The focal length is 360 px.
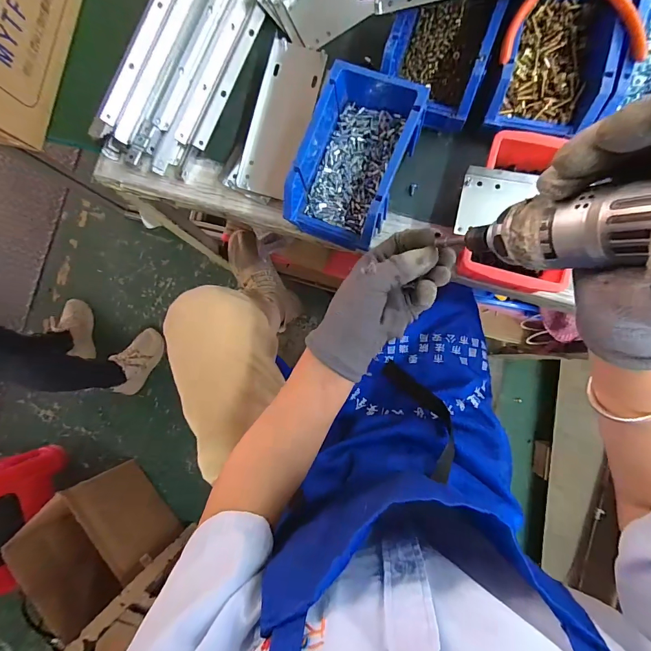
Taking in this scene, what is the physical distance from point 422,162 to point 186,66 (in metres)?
0.308

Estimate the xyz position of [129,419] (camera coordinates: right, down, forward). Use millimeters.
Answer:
(-686, 327, 1265)

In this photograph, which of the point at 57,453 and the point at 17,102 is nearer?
the point at 17,102

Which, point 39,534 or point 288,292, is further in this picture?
point 39,534

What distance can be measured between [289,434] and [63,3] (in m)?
0.705

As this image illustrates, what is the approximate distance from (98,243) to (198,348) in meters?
1.139

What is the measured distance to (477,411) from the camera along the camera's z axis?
1.697 feet

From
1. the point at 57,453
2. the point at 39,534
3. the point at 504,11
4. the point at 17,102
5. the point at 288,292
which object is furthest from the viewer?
the point at 57,453

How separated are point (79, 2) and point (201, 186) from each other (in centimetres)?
40.7

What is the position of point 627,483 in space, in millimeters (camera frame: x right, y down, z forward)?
(239, 125, 287)

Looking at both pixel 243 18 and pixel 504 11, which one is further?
pixel 243 18

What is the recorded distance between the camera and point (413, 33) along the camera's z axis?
1.329 feet

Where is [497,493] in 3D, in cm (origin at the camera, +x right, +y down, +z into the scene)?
(22.4, 21.9, 47.1)

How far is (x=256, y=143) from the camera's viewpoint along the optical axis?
16.66 inches

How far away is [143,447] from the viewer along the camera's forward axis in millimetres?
1259

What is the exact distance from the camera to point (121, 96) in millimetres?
423

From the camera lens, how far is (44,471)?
1149 millimetres

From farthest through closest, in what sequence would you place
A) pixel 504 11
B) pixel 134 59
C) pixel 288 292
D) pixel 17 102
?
pixel 288 292, pixel 17 102, pixel 134 59, pixel 504 11

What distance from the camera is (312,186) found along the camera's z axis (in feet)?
1.310

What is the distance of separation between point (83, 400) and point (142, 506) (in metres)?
0.423

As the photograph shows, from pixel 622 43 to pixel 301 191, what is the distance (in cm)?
32.2

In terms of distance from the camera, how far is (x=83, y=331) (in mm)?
1216

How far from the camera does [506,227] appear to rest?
0.216m
